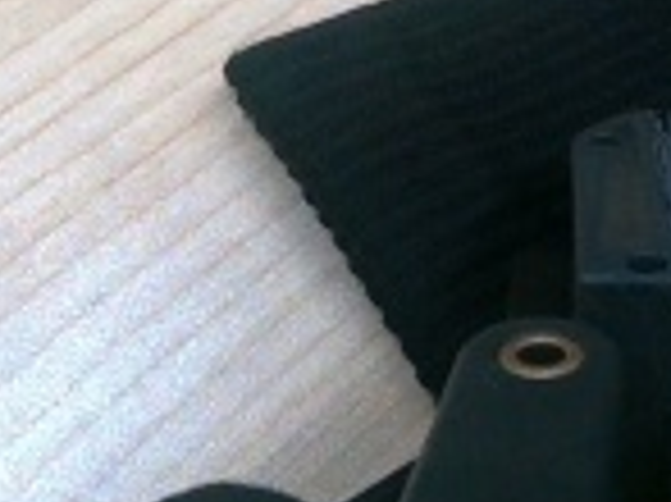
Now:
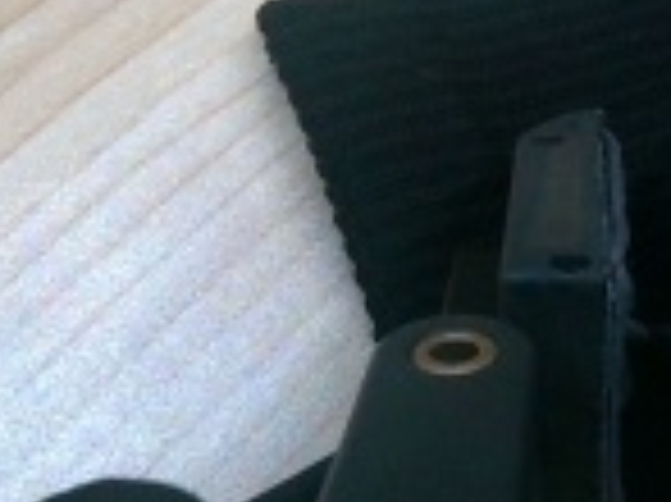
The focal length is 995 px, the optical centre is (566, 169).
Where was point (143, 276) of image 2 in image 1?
out of view
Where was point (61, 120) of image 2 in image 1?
out of view
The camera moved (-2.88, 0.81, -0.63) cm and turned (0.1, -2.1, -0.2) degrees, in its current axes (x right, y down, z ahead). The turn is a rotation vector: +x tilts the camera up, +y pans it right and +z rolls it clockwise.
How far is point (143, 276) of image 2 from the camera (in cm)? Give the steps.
Same point in image 1: out of view, so can't triangulate
Depth ≈ 11.2 cm
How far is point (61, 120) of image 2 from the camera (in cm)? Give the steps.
Same point in image 1: out of view, so can't triangulate
Depth ≈ 12.0 cm
